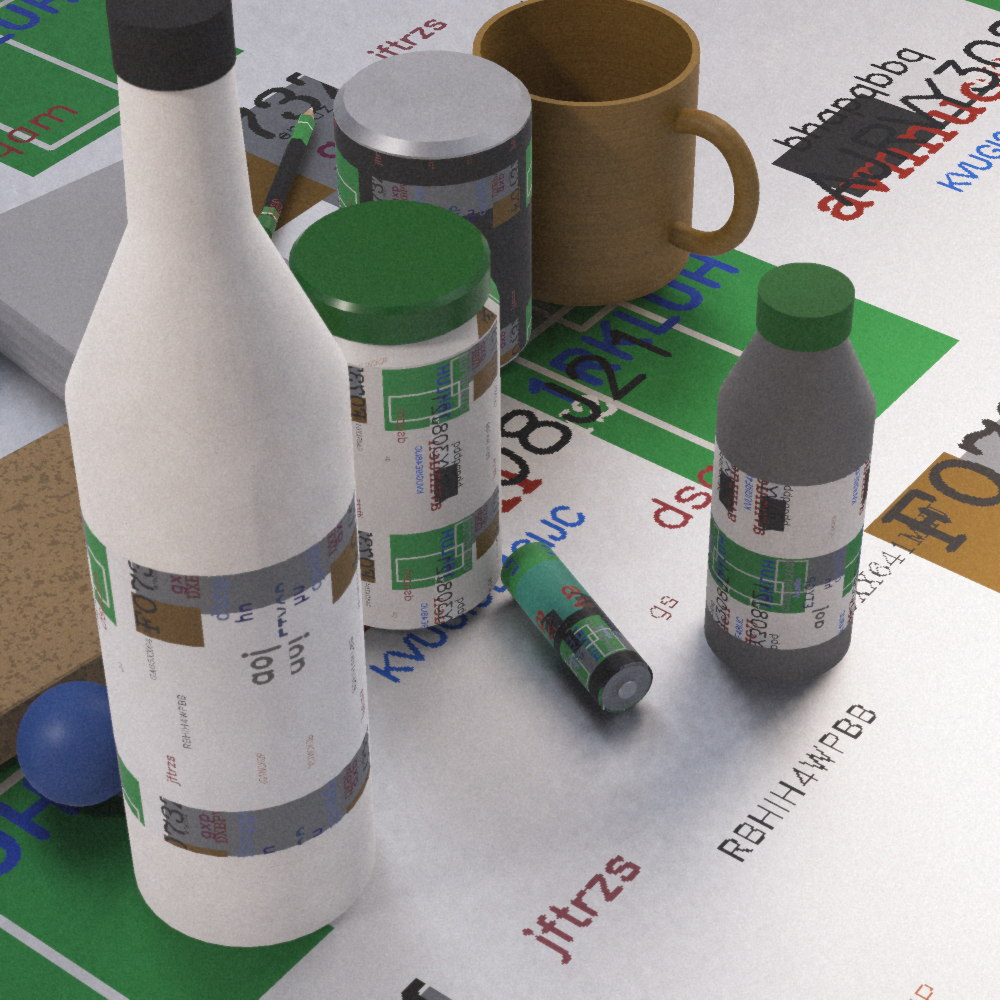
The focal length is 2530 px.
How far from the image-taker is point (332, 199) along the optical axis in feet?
3.572

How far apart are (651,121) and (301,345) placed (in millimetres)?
356

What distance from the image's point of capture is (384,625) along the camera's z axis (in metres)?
0.869

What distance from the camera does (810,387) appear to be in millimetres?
787

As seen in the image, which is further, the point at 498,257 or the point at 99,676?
the point at 498,257

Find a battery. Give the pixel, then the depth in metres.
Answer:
[576,627], 0.849 metres

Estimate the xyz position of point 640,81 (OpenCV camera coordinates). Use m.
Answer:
(0.058, -0.174, 1.051)

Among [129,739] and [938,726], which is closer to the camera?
[129,739]

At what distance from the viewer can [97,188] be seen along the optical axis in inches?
41.09

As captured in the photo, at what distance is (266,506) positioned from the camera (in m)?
0.664

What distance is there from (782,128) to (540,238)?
0.174m

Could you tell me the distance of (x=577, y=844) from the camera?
0.800 m

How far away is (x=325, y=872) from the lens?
0.761m

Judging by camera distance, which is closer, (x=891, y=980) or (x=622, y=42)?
(x=891, y=980)

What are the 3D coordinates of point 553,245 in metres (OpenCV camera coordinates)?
(0.021, -0.101, 1.010)

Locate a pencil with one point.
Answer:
[286, 172]

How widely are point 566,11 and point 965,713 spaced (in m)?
0.357

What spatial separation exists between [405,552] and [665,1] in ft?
1.534

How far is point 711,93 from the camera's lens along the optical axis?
1155mm
